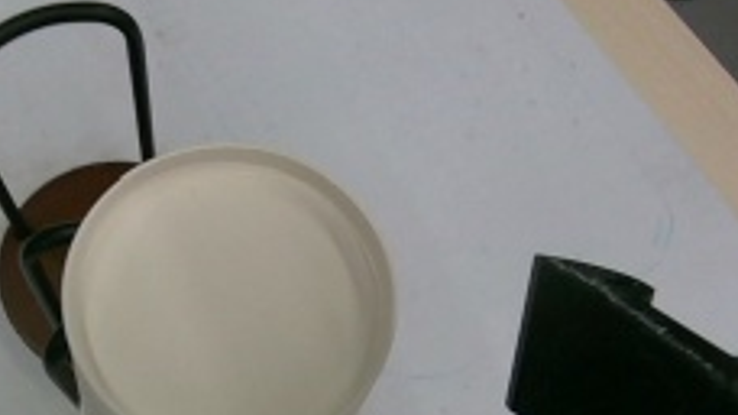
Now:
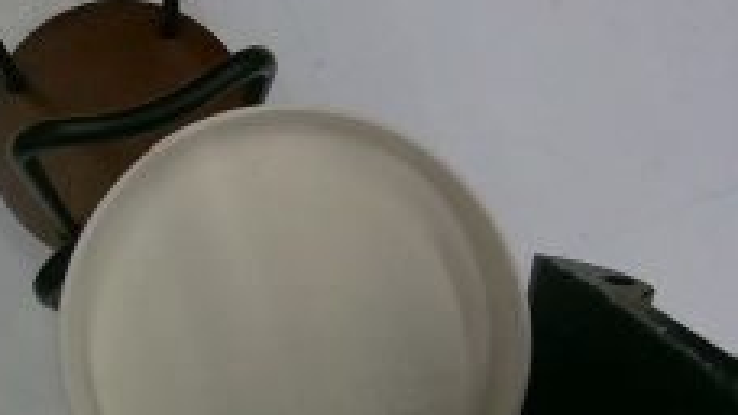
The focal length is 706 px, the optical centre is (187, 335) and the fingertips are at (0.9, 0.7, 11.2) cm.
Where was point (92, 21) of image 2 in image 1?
[83, 179]
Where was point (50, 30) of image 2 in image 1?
[49, 190]
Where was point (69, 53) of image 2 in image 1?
[64, 206]
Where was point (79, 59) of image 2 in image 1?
[72, 209]
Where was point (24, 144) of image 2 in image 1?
[30, 249]
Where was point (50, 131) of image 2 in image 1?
[50, 235]
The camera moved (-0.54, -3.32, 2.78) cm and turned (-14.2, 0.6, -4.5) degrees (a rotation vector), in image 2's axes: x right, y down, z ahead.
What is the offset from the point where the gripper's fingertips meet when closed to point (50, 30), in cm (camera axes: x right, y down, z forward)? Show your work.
In image 1: (49, 190)
Lens distortion: small
Without the rotation = (49, 190) rotated by (14.2, -0.6, 4.5) degrees = (49, -19)
Parallax in y = -19 - 30 = -49 px
Pixels from centre = -19 - 335 = -354 px
Depth = (focal length * move down - pixels from centre * move ahead) / parallax = (706 * (-3.32) - (-354) * 2.78) / (-49) = (-2343.92 - (-984.12)) / (-49) = -1359.8 / (-49) = 27.8 cm
Right of the camera = (x - centre x) * depth / focal length = (50 - 187) * 27.8 / 706 = -5.4 cm
Down from the camera = (y - centre y) * depth / focal length = (30 - 335) * 27.8 / 706 = -12.0 cm
From the fingertips = (right, down, depth) - fingertips = (-5.4, -12.0, 27.8) - (0.9, 0.7, 11.2) = (-6.3, -12.7, 16.6) cm
Between the fingers? no
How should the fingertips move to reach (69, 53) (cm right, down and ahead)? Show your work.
In image 1: (64, 206)
Lens distortion: small
Without the rotation = (64, 206) rotated by (14.2, -0.6, 4.5) degrees = (64, 1)
Parallax in y = 1 - 53 = -52 px
Pixels from centre = 1 - 335 = -334 px
Depth = (focal length * move down - pixels from centre * move ahead) / parallax = (706 * (-3.32) - (-334) * 2.78) / (-52) = (-2343.92 - (-928.52)) / (-52) = -1415.4 / (-52) = 27.2 cm
Right of the camera = (x - centre x) * depth / focal length = (69 - 187) * 27.2 / 706 = -4.5 cm
Down from the camera = (y - centre y) * depth / focal length = (53 - 335) * 27.2 / 706 = -10.9 cm
From the fingertips = (right, down, depth) - fingertips = (-4.5, -10.9, 27.2) - (0.9, 0.7, 11.2) = (-5.4, -11.6, 16.0) cm
Between the fingers? no
